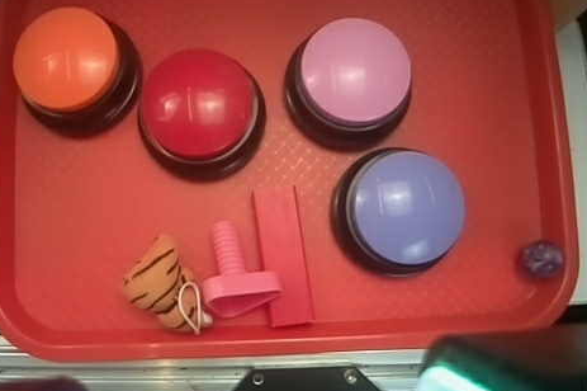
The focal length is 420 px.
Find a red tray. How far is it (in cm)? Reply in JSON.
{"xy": [512, 95], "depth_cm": 29.3}
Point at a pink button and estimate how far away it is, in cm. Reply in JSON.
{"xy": [351, 74], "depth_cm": 25.3}
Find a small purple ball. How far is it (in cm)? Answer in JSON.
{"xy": [538, 259], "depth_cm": 27.6}
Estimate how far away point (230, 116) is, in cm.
25.0
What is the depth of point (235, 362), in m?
0.27
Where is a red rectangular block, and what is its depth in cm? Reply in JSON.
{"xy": [285, 257], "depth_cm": 27.1}
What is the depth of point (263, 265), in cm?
27.3
